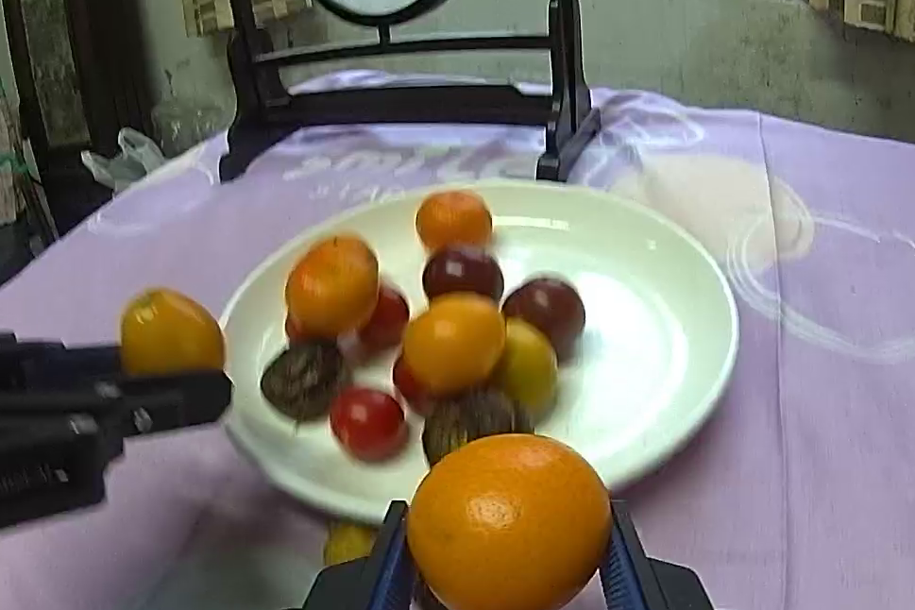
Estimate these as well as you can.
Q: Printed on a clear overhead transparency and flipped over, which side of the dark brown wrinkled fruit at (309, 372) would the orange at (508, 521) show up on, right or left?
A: left
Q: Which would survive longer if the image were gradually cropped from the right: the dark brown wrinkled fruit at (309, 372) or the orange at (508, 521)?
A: the dark brown wrinkled fruit
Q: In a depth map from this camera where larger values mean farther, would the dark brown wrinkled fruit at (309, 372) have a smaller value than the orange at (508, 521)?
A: no
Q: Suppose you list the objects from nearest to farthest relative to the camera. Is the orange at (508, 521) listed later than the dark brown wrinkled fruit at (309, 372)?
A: no
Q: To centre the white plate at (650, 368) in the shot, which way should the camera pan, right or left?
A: right
